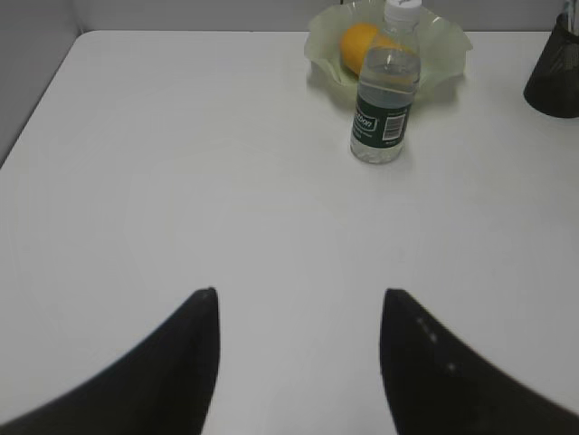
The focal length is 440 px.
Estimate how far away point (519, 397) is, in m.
0.071
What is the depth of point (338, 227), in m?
0.436
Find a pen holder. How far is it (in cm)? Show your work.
Location: (552, 91)
Edges: (551, 33), (551, 115)
Apparent size = 115 - 33 = 82 px
Real size ≈ 9.7 cm
Depth = focal length * real size / apparent size = 440 * 9.7 / 82 = 52.0 cm
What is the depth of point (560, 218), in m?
0.448
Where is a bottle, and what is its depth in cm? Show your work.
Location: (391, 70)
Edges: (360, 73), (417, 87)
Apparent size = sqrt((417 - 360)^2 + (87 - 73)^2) = 59 px
Real size ≈ 5.7 cm
Depth = focal length * real size / apparent size = 440 * 5.7 / 59 = 42.5 cm
